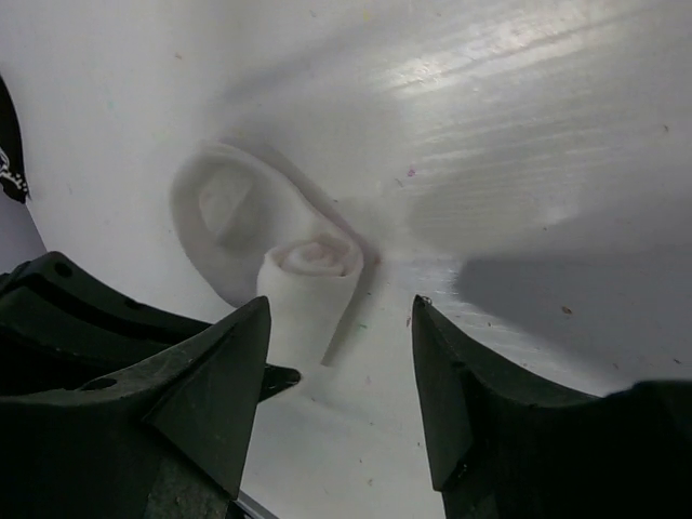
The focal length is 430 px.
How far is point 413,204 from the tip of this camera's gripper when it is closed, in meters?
0.05

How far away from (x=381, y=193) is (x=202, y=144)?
12.1 cm

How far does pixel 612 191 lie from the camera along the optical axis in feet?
0.36

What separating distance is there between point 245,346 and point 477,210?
83mm

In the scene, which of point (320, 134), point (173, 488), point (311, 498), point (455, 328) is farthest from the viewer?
point (311, 498)

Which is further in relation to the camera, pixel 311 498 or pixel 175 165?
pixel 311 498

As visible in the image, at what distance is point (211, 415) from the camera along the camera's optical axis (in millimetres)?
91

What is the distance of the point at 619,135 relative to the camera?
105 mm

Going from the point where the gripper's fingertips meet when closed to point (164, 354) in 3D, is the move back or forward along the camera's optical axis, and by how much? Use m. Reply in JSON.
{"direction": "back", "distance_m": 0.054}

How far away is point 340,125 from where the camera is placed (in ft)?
0.53

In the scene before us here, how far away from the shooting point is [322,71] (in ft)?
0.52

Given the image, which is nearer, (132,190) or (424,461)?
(424,461)

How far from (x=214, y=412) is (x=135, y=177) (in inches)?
10.41

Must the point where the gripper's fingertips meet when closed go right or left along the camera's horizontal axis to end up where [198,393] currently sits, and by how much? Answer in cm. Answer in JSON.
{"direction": "left", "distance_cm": 2.6}

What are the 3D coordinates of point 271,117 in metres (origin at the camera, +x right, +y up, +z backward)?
(-0.036, 0.061, -0.185)

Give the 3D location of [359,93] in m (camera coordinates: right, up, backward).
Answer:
(0.002, 0.058, -0.151)

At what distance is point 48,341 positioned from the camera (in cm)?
15.5

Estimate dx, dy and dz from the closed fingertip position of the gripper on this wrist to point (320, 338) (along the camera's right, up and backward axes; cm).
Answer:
(-1.1, -1.9, -4.8)

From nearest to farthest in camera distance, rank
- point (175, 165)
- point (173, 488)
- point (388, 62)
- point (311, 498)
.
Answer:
point (173, 488)
point (388, 62)
point (175, 165)
point (311, 498)

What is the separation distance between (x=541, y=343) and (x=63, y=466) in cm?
13.2

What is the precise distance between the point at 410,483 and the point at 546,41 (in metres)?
0.21

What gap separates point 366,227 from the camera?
0.17 m

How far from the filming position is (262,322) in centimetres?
13.6

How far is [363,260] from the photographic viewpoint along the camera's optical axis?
0.591ft

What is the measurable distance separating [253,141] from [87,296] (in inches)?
3.95

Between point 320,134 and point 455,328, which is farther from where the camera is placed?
point 320,134

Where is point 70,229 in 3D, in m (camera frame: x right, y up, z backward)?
(-0.320, 0.031, -0.475)
